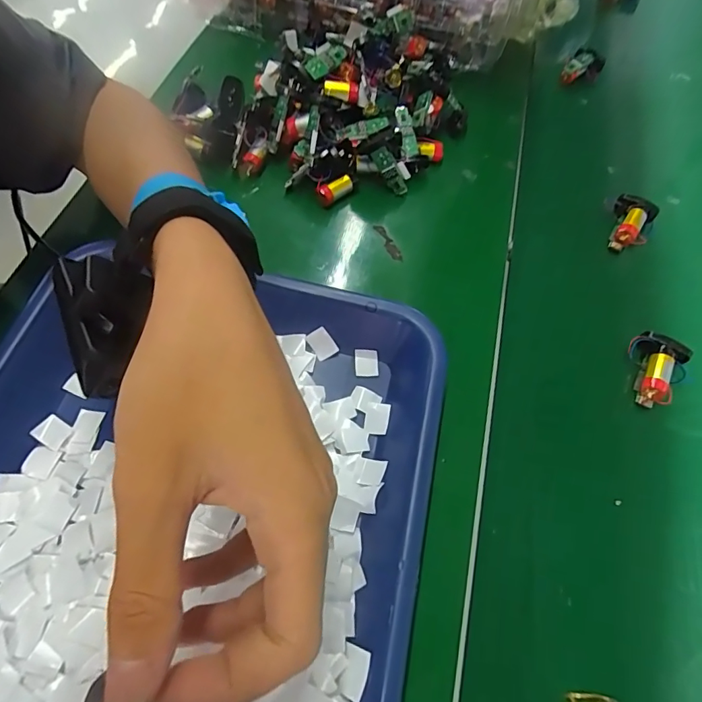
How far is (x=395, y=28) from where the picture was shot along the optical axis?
39.3 centimetres

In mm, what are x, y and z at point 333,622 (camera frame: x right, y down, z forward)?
(-8, 133, 227)

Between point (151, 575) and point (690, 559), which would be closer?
point (151, 575)

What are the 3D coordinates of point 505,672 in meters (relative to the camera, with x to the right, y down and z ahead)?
(0.081, 0.167, 0.239)

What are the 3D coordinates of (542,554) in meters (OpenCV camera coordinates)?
(0.113, 0.119, 0.267)

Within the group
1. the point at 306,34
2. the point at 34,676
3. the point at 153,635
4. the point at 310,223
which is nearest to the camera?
the point at 153,635

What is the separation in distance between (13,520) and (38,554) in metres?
0.024

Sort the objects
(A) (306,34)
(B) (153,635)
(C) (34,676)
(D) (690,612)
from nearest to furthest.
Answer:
1. (B) (153,635)
2. (C) (34,676)
3. (D) (690,612)
4. (A) (306,34)

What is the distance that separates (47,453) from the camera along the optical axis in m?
0.266

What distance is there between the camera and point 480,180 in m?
0.402

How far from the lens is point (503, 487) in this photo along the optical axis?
0.286 m

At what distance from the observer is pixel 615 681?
0.778ft

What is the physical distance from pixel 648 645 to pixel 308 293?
0.904 ft

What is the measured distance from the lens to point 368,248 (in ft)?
1.171

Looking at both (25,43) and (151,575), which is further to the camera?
(25,43)

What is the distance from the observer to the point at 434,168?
0.399 metres

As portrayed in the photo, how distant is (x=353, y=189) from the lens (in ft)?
1.223

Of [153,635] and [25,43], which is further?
[25,43]

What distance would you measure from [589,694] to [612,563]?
0.221 feet

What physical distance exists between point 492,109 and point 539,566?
417 mm

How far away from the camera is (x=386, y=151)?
13.80 inches

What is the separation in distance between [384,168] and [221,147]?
5.22 inches

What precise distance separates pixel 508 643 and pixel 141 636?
199 millimetres
